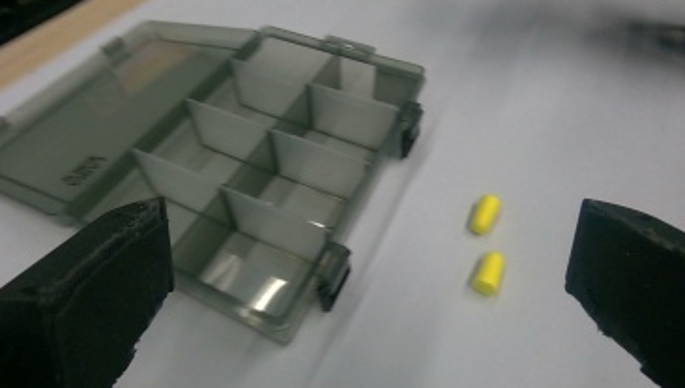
[request] Let me know the depth of point (386, 182).
[reply] 271 mm
[request] Please report the distance between the lens and point (504, 90).
[reply] 331 mm
[request] Tell me how far into the scene point (560, 375) sits, measured from the camera.
[reply] 201 mm
[request] Which is closer to where the photo was taken from, point (173, 197) or point (98, 336)?
[reply] point (98, 336)
[request] What distance separates point (560, 375) from point (173, 197)?
[reply] 234 mm
[request] Give me the depth of point (77, 321).
[reply] 57 mm
